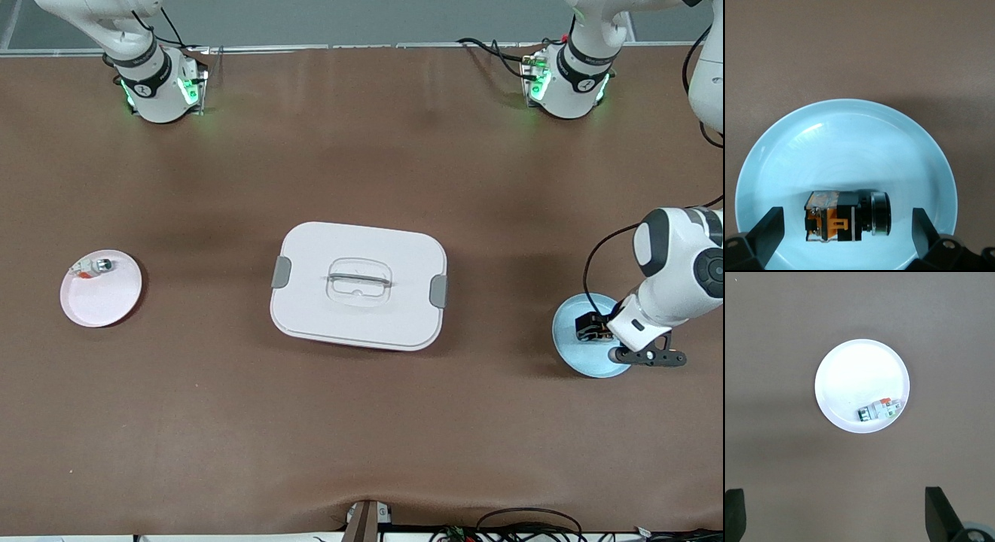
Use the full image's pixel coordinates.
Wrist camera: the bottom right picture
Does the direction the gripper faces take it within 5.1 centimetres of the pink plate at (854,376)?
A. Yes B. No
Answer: A
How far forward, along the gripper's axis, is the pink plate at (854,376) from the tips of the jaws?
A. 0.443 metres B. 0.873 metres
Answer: A
